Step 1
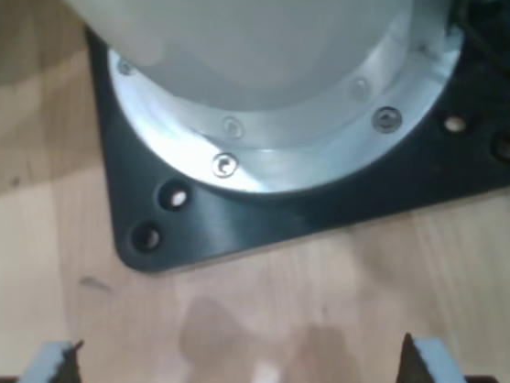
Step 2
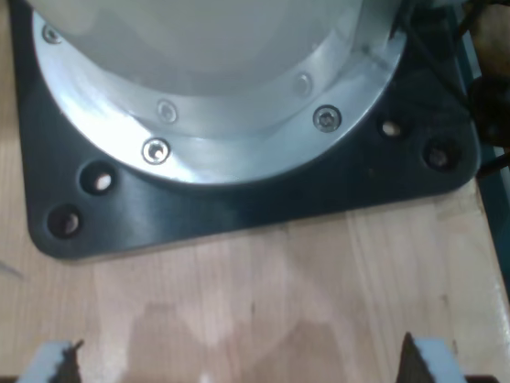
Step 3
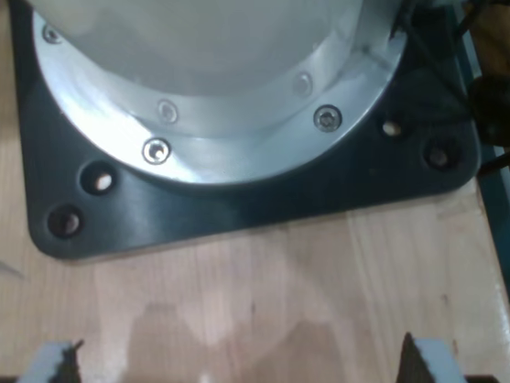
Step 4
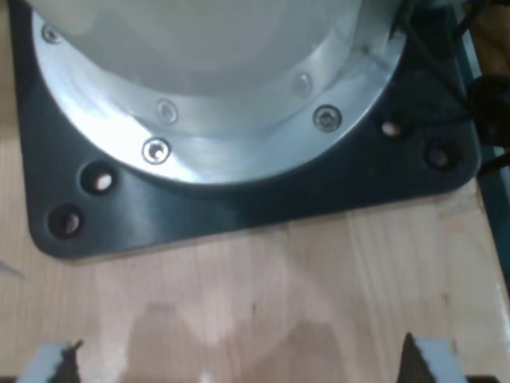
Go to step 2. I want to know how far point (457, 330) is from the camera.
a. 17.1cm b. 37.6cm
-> a.
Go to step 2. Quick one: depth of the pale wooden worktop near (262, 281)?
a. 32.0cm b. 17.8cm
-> b.
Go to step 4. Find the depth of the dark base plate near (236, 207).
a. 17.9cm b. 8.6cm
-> a.
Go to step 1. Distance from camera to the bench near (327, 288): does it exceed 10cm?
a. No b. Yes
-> b.
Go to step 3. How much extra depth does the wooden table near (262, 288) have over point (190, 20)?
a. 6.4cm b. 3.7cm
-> a.
